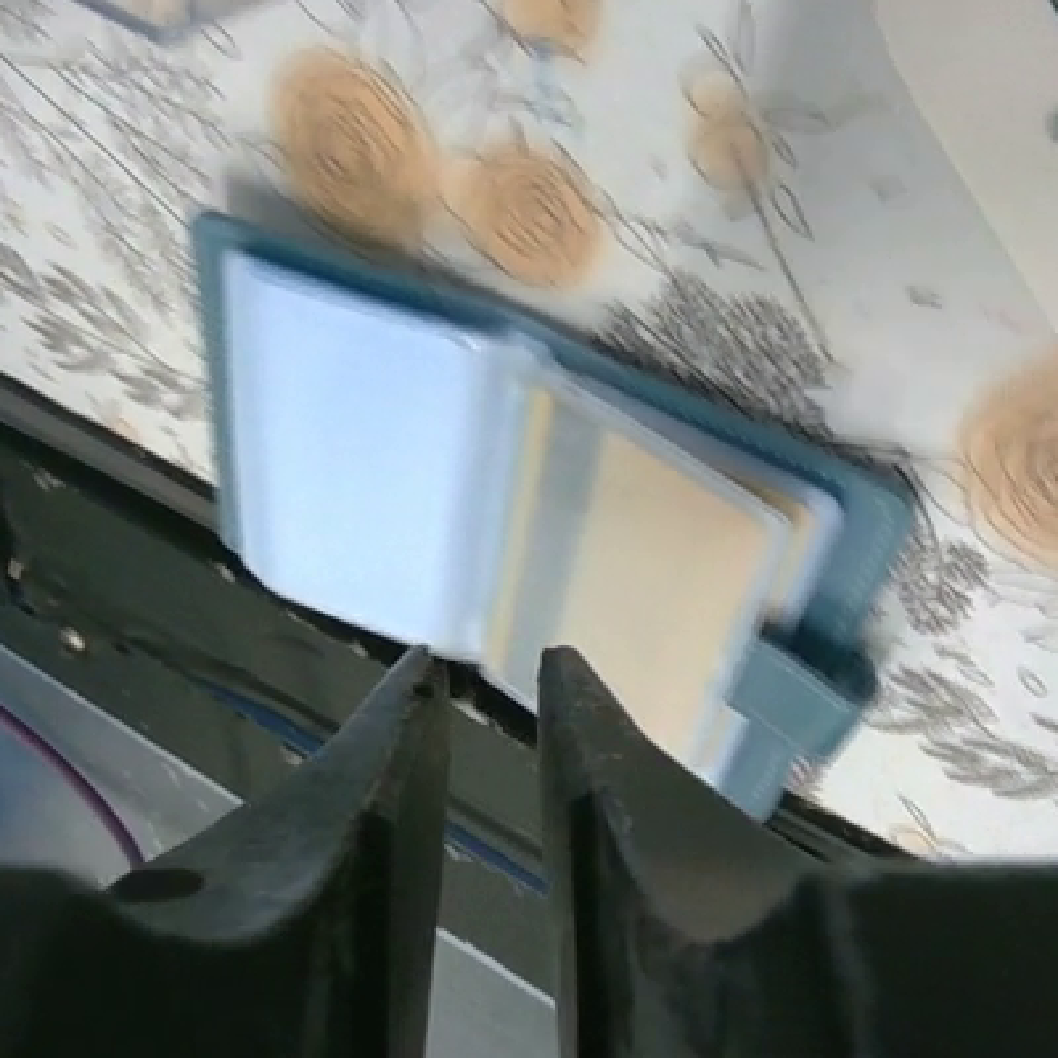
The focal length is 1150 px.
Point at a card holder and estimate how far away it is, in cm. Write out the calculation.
Pixel: (530, 501)
Edges: (206, 371), (868, 667)
Span in the image = sqrt((868 - 206)**2 + (667 - 371)**2) = 725 px
Actual span ~ 15.8 cm
Distance from the camera = focal length * actual span / span in the image = 1150 * 15.8 / 725 = 25.1 cm
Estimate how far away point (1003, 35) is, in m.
0.152
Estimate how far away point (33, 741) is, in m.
0.503
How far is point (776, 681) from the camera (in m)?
0.221
